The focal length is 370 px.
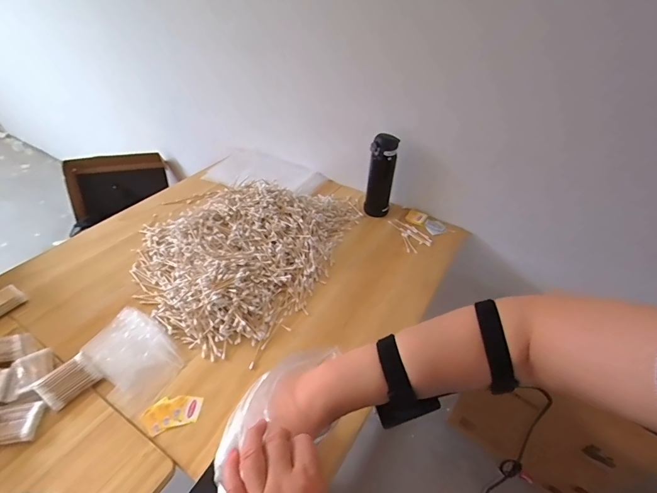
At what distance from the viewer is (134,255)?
2.679ft

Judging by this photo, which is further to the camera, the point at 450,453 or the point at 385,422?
the point at 450,453

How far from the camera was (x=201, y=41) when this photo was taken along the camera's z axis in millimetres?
1393

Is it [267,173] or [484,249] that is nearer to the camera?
[484,249]

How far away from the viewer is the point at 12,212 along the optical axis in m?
1.781

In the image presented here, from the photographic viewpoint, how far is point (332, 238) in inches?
34.44

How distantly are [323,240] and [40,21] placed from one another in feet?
6.258

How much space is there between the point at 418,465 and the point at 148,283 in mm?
831

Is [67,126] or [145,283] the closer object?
[145,283]

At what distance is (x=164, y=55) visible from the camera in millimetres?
1495

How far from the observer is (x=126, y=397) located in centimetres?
58.1

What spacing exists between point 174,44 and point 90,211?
0.749 metres

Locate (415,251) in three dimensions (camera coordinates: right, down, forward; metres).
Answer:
(0.208, 0.013, 0.877)

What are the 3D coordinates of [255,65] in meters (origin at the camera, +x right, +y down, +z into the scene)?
(-0.267, -0.667, 1.347)

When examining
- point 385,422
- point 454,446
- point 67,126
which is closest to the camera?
point 385,422

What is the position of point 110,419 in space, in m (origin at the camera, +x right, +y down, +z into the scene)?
(-0.331, 0.263, 0.558)

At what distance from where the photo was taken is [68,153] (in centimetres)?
204.8

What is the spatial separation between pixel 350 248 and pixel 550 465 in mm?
727

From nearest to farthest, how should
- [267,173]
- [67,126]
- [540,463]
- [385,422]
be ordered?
[385,422] → [540,463] → [267,173] → [67,126]

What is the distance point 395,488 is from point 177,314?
725 millimetres

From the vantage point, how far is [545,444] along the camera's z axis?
2.879 feet

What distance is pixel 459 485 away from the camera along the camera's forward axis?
96.1 centimetres

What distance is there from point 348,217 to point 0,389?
2.439ft
